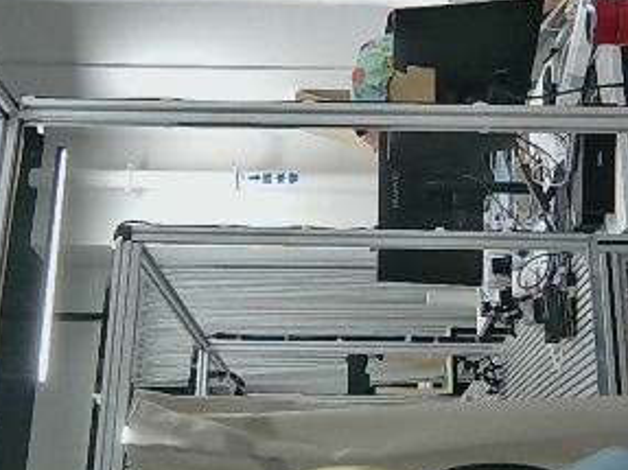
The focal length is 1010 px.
sensor-to-pixel (440, 125) distance: 4.6 ft.
front-most of pixel (618, 123), pixel (585, 254): Pixel (618, 123).
shallower of pixel (473, 108) and pixel (110, 361): Pixel (473, 108).
pixel (618, 204) camera range: 6.5 ft.
